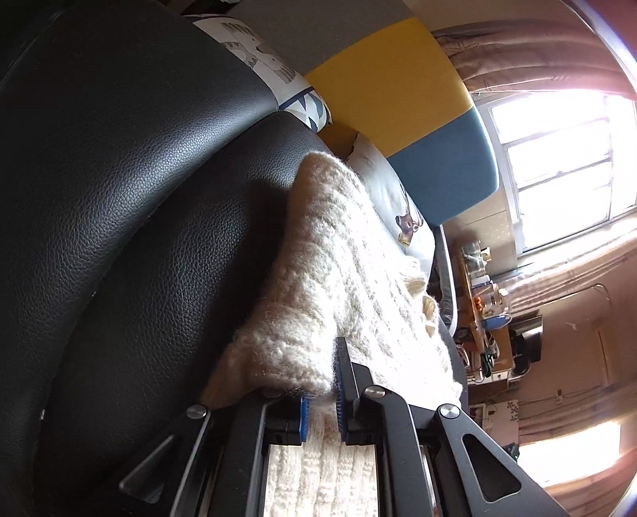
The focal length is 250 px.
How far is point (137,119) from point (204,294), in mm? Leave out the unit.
103
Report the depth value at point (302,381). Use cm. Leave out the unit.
7.9
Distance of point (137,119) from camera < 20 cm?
Yep.
